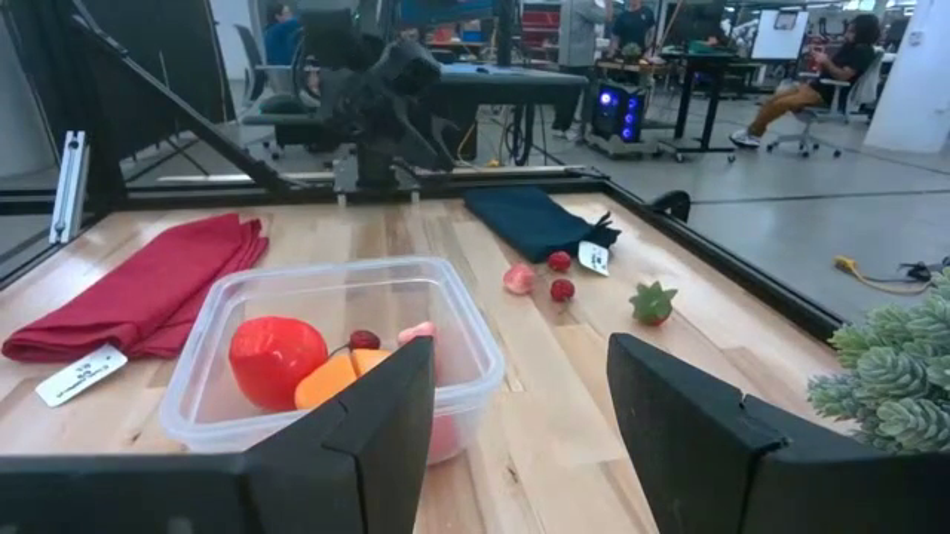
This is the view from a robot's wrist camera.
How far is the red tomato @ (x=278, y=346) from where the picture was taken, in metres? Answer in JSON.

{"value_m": 0.297}

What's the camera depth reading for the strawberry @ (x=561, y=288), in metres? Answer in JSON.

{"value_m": 0.461}

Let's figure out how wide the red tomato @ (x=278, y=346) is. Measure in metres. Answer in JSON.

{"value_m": 0.050}

